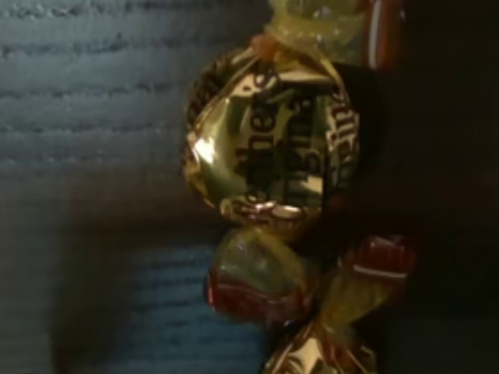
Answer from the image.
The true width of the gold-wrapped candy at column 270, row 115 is 0.9 inches.
